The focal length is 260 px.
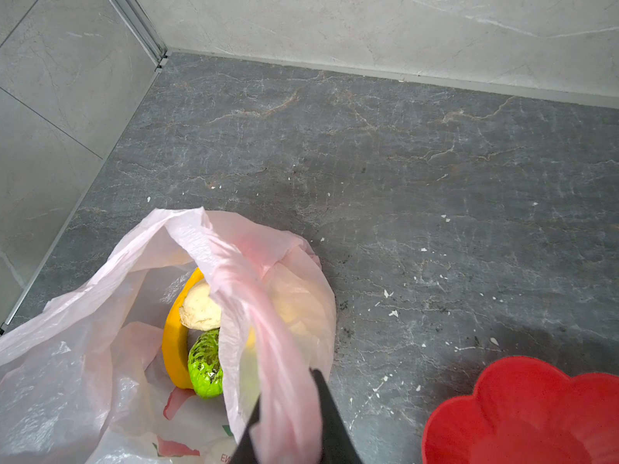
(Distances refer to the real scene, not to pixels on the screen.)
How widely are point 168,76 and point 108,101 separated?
14.9cm

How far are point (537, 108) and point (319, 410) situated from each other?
510 millimetres

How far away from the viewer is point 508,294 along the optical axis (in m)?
0.33

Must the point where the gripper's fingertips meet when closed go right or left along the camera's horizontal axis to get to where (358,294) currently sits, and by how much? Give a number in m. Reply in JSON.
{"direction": "right", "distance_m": 0.071}

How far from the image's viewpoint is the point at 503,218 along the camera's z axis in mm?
357

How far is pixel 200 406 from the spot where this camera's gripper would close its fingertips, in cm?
27.0

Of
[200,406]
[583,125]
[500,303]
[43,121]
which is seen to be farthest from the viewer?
[43,121]

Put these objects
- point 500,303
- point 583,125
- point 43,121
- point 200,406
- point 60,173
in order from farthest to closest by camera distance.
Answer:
1. point 60,173
2. point 43,121
3. point 583,125
4. point 500,303
5. point 200,406

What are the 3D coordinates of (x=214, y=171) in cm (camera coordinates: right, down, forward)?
(-17.4, -10.2, 46.0)

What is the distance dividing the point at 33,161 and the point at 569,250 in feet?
2.86

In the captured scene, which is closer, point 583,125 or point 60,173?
point 583,125

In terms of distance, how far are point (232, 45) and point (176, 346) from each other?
55.6 centimetres

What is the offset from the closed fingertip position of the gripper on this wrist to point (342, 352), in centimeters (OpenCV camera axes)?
(4.8, 9.4, 24.2)

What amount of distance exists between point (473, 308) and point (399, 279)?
89 millimetres

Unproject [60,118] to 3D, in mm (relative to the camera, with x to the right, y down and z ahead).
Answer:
(-500, -213, 493)

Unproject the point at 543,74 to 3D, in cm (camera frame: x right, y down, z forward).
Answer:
(34.5, -21.8, 40.5)

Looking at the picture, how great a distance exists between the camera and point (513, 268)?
1.103 feet

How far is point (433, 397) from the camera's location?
307mm

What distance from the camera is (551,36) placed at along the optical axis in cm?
36.5

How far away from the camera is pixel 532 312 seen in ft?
1.05

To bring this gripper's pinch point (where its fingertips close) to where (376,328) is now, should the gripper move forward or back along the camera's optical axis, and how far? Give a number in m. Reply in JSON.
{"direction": "forward", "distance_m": 0.245}

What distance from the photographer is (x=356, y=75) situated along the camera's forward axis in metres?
0.47

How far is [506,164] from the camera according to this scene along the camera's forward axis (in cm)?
37.8

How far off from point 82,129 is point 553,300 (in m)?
0.85

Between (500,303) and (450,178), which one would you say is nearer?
(500,303)

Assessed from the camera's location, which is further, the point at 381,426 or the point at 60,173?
the point at 60,173

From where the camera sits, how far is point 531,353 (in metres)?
0.31
